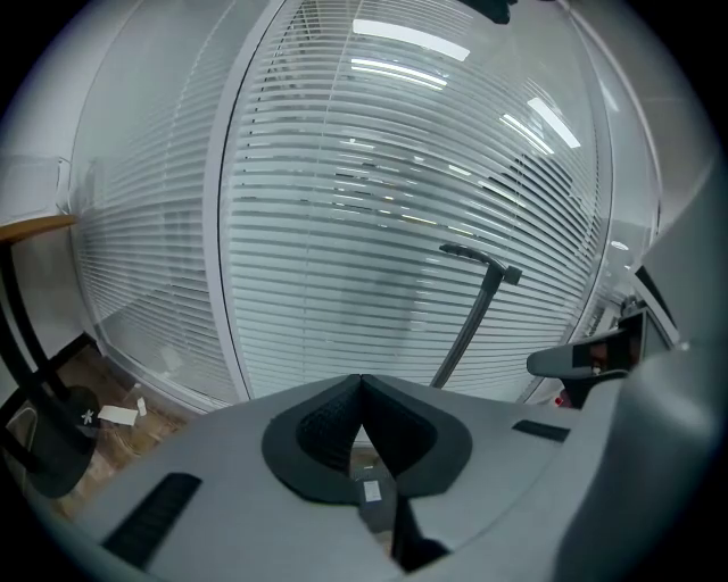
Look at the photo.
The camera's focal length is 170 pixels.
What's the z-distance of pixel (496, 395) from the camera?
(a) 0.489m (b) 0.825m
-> a
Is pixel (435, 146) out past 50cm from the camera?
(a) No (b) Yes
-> a
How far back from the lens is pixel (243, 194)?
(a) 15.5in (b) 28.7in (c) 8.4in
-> c
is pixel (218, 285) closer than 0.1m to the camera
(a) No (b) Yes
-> a
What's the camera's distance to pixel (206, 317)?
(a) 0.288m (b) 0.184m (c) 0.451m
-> a
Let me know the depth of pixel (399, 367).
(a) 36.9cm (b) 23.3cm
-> a
